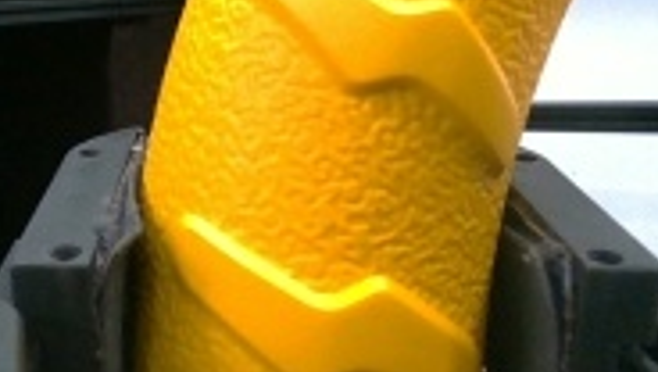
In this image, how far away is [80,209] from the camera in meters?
0.081

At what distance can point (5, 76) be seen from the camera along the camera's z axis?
4.075 ft

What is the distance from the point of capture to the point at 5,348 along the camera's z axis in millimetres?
65

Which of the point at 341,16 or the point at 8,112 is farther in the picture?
the point at 8,112

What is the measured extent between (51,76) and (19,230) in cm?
27.7

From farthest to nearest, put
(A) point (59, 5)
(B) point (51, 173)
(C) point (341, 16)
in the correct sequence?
(B) point (51, 173)
(A) point (59, 5)
(C) point (341, 16)

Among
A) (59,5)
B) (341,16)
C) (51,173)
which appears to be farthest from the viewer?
(51,173)

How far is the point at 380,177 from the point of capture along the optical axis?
0.240 ft

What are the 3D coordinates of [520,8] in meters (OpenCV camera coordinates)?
(0.018, -0.017, 0.074)

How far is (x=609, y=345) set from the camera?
0.257 ft

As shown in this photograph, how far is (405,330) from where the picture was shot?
0.247 ft

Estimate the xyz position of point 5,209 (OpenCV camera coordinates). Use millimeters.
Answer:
(-555, 41, 1278)

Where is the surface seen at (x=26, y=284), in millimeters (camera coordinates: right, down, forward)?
(-28, 9, 71)

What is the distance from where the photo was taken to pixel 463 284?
0.078 meters

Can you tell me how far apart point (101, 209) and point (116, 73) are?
1450 mm

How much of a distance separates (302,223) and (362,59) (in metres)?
0.016

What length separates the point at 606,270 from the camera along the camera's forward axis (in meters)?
0.076

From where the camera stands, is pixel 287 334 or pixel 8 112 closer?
pixel 287 334

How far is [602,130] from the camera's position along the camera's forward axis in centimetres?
112.7

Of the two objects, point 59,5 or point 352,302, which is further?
point 59,5

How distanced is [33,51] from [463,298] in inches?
52.72
